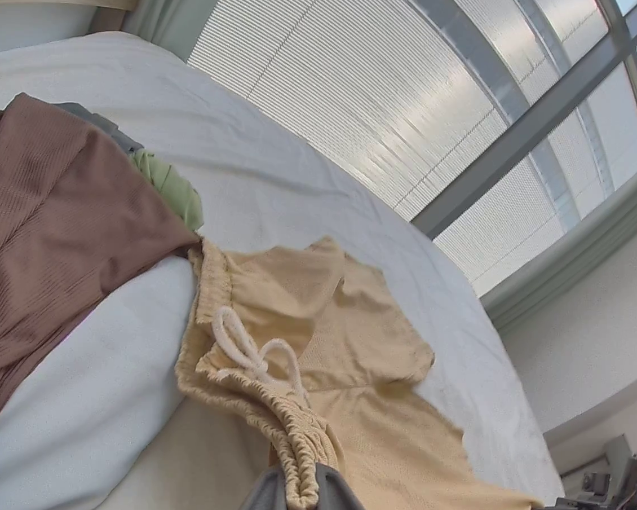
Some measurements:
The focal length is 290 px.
I'd like to know the distance between the spot at [511, 351] and the spot at [145, 175]. In metres, please. 2.28m
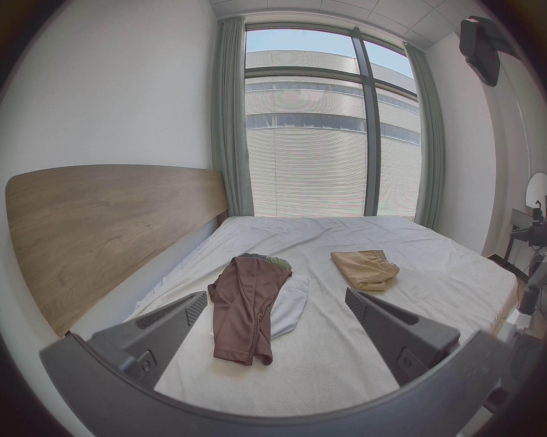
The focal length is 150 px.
I'd like to know the distance between the spot at [167, 193] and the spot at [273, 84]. In metres, please. 1.58m
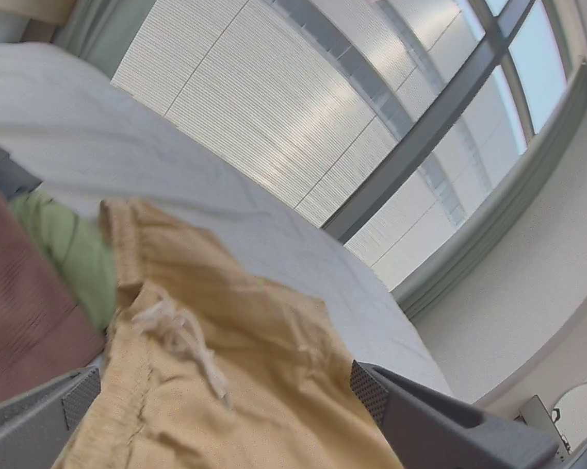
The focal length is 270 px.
I'd like to know the distance between the spot at [370, 226] and the spot at [77, 96]. In metres, please. 1.51m
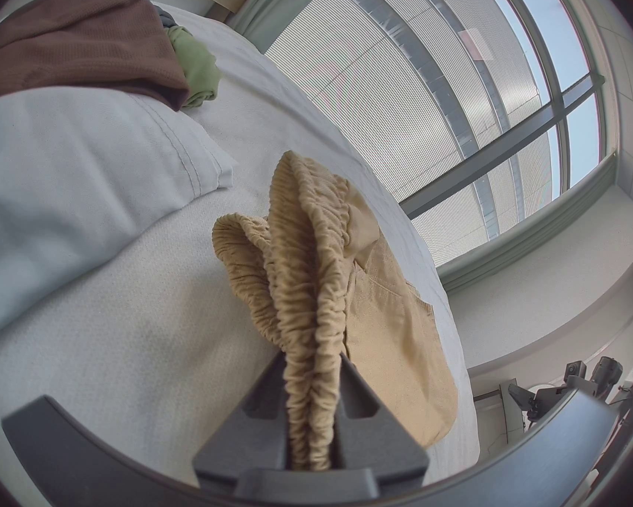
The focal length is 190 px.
I'd like to know the distance between the spot at [374, 103] and the spot at [465, 304]. In metres, please. 1.88m
